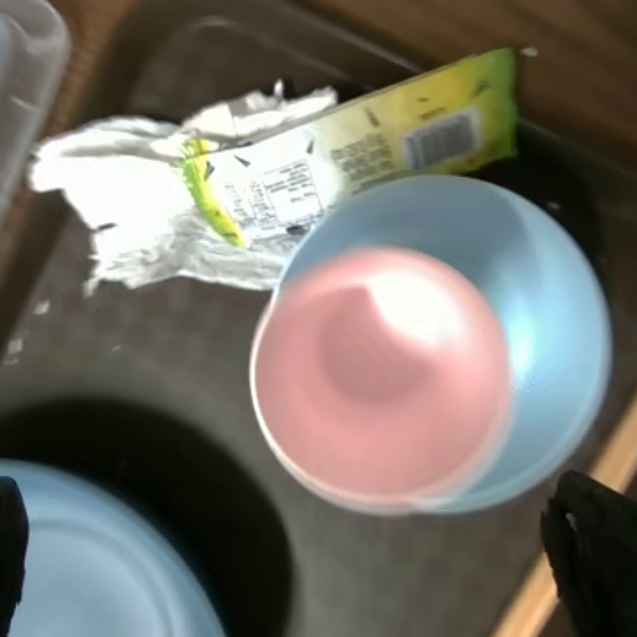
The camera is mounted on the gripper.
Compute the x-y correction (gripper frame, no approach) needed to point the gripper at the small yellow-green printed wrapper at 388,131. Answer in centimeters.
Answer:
Aligning the claw with the small yellow-green printed wrapper at 388,131 in gripper coordinates takes 4.2 centimeters to the right and 4.4 centimeters up.
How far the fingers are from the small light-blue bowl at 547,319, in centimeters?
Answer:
About 17.0 centimeters from the small light-blue bowl at 547,319.
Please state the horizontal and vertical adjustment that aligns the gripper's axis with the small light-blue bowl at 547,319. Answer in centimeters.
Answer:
Aligning the claw with the small light-blue bowl at 547,319 in the gripper's frame takes 10.5 centimeters to the right and 2.3 centimeters down.
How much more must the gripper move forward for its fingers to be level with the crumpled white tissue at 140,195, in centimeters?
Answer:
Around 17.1 centimeters forward.
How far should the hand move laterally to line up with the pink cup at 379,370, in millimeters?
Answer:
From here, 32 millimeters to the right.
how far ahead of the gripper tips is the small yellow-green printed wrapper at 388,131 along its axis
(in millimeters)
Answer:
About 158 millimeters along the axis.
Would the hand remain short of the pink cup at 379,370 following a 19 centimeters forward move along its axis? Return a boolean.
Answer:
false
